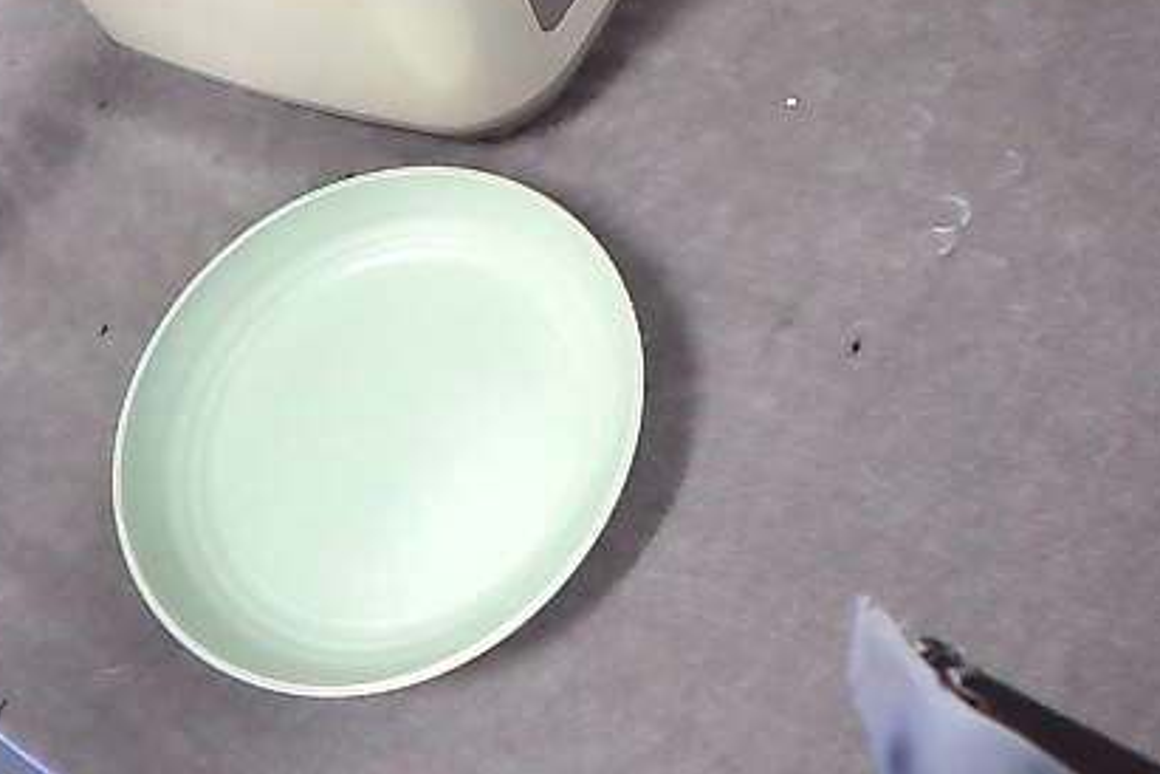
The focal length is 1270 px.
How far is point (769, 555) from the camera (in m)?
0.391
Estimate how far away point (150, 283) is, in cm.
53.4
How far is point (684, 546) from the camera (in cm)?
40.2
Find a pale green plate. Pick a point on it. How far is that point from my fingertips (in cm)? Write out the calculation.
Where the fingertips would meet: pixel (430, 656), depth ≈ 13.4 cm
Pale green plate: pixel (382, 416), depth ≈ 46.0 cm
Forward = object depth - fingertip depth = 46.0 - 13.4 = 32.6 cm
Right of the fingertips ≈ -1.8 cm
Down from the fingertips ≈ -2.4 cm
Distance = √(forward² + right² + down²) = √(32.6² + (-1.8)² + (-2.4)²) = 32.7 cm
